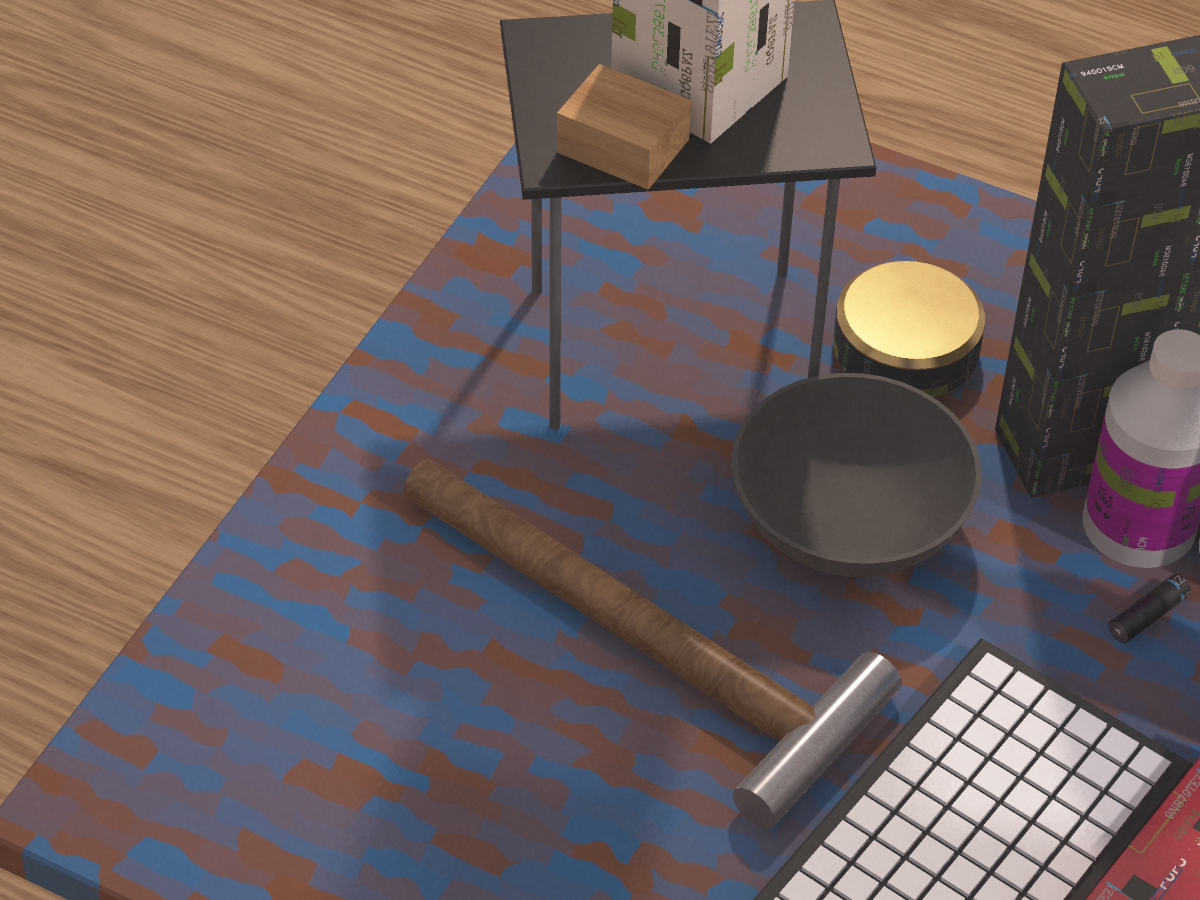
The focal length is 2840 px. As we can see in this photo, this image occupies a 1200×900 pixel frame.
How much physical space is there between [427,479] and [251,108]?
3.873ft

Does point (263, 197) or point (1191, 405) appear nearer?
point (1191, 405)

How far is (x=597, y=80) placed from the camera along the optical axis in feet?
4.790

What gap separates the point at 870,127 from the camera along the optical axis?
2.652 metres

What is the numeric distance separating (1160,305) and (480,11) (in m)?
1.378

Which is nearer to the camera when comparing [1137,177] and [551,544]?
[1137,177]

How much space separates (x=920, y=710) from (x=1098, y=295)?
0.763 ft

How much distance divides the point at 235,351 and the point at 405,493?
92.8cm

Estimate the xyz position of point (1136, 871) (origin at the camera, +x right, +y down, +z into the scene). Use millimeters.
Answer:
(260, 204, 1375)

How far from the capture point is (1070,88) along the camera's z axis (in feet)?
4.584

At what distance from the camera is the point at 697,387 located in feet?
5.343

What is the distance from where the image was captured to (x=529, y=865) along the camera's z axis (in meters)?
1.418

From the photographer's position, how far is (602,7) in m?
2.757

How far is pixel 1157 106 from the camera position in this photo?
1.380 meters

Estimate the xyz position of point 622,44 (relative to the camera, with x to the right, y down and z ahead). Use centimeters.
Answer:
(1.2, -21.0, 146.7)

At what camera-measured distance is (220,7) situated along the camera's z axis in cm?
274.9

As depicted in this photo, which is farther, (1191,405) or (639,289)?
(639,289)
